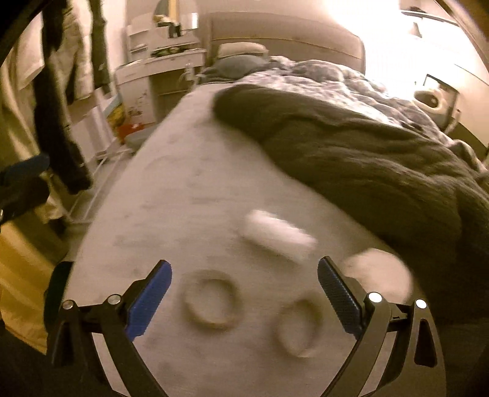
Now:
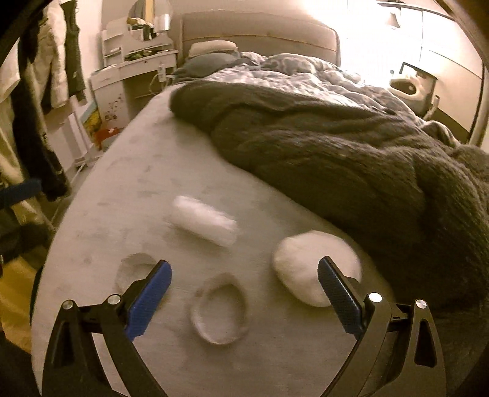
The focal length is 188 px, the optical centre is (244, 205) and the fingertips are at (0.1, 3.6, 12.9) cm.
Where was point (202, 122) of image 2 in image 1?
[254, 128]
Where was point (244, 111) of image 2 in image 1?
[300, 123]
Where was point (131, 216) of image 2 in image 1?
[187, 224]
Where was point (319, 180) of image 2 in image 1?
[380, 202]
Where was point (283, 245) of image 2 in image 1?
[356, 263]
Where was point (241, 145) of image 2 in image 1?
[302, 158]
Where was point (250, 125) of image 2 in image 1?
[308, 138]
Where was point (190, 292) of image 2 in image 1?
[269, 309]
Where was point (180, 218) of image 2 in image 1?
[254, 233]
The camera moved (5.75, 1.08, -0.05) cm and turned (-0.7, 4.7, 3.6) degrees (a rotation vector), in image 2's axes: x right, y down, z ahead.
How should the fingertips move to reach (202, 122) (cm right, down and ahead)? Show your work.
Same point in image 1: (254, 128)
Lens distortion: too large to triangulate
Depth ≈ 30.4 cm
Right of the camera ≈ -7.4 cm
Down from the camera ≈ -14.8 cm
From the fingertips = (right, down, depth) - fingertips = (-7.4, -14.8, 30.4) - (0.1, 3.6, 12.9) = (-7.5, -18.4, 17.5) cm
Between the fingers? no
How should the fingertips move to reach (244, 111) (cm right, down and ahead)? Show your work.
Same point in image 1: (300, 123)
Lens distortion: too large to triangulate
Depth ≈ 25.6 cm
Right of the camera ≈ 0.0 cm
Down from the camera ≈ -14.1 cm
From the fingertips = (right, down, depth) - fingertips = (0.0, -14.1, 25.6) - (0.1, 3.6, 12.9) = (-0.1, -17.7, 12.7) cm
Between the fingers? no
